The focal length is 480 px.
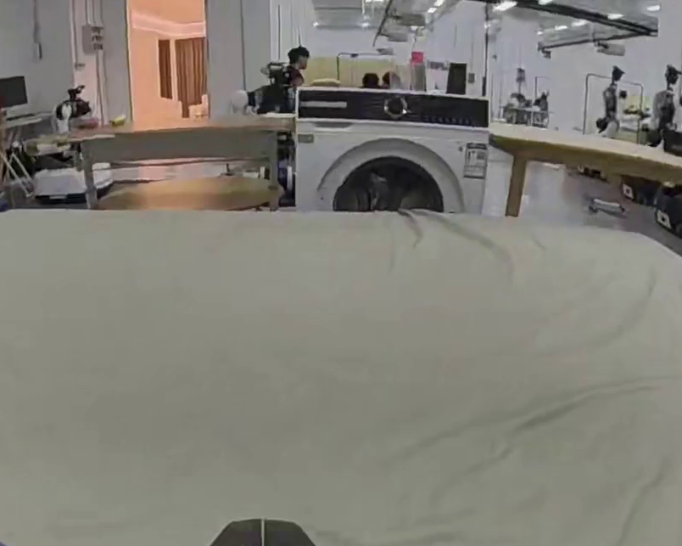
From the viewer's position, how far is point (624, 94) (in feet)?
18.462

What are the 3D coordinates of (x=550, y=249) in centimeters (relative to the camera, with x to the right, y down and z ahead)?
(40.5, -5.0, 88.7)

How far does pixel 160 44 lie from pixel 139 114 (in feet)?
3.577

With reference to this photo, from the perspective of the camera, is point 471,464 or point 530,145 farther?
point 530,145

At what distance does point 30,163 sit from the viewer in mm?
3737

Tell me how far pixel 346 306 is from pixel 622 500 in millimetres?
390

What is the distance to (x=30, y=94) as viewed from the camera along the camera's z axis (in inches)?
202.58

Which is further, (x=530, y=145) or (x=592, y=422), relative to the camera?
(x=530, y=145)

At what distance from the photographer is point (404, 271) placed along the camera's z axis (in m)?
0.735

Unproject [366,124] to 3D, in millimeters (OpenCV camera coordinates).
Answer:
(85, -440, 1401)

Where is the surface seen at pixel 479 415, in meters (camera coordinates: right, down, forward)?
(0.128, 0.125, 0.414)

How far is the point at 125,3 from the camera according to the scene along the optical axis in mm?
5513

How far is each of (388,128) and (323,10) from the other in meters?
7.167

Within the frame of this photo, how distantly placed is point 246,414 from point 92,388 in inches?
6.12

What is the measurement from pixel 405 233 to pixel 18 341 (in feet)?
2.261

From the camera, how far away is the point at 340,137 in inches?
55.84

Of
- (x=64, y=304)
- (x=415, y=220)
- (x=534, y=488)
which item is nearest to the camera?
(x=534, y=488)

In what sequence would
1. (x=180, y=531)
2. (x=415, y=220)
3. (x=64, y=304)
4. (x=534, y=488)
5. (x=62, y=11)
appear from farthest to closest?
(x=62, y=11) > (x=415, y=220) > (x=64, y=304) > (x=534, y=488) > (x=180, y=531)

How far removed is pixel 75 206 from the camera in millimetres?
3589

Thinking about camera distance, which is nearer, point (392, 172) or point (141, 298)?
point (141, 298)

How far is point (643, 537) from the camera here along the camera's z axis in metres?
0.278

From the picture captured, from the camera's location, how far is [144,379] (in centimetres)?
42.9

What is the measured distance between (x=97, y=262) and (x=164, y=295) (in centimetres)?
19.9
